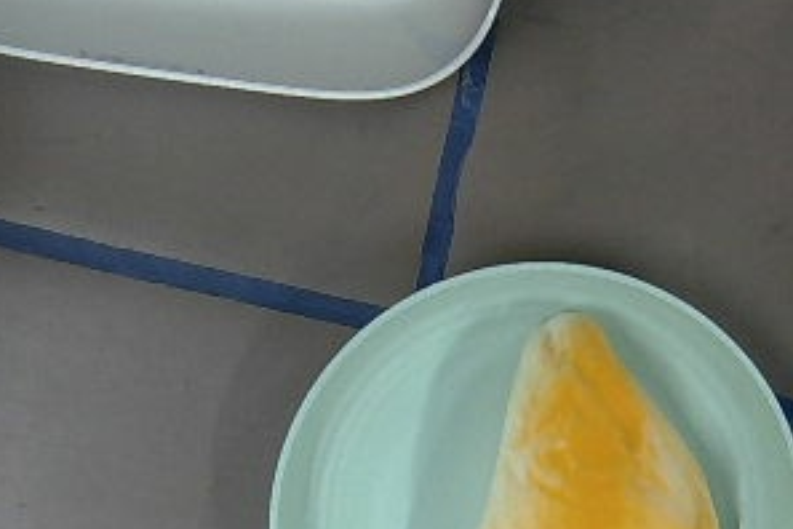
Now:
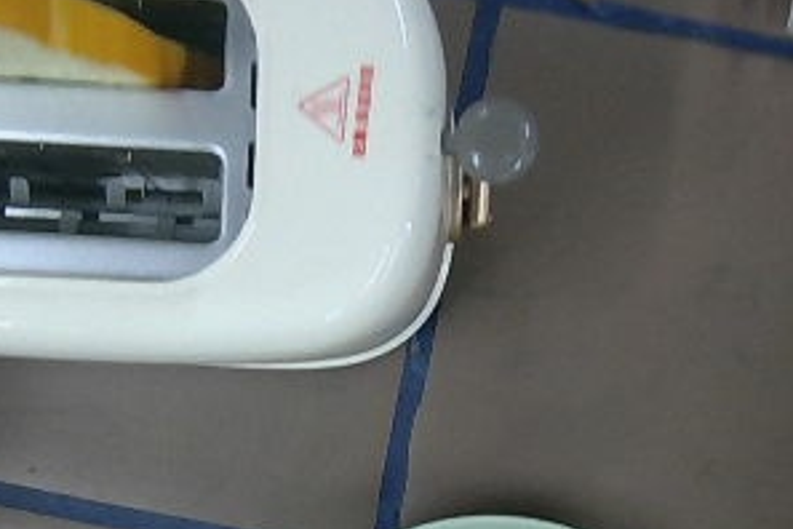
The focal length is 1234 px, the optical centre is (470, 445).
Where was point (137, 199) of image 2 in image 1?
out of view
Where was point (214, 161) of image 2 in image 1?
out of view
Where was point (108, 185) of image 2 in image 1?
out of view
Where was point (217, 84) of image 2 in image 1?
out of view
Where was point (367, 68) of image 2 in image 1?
out of view
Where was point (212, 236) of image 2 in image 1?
out of view
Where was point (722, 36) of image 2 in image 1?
out of view
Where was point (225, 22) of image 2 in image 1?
out of view
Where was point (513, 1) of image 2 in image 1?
out of view
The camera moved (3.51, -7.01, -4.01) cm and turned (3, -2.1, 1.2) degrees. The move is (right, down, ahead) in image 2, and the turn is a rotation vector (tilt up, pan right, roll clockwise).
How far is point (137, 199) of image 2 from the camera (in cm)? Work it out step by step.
In image 1: out of view, so can't triangulate
Depth ≈ 35.9 cm
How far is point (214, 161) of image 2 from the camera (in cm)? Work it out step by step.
In image 1: out of view, so can't triangulate
Depth ≈ 34.6 cm
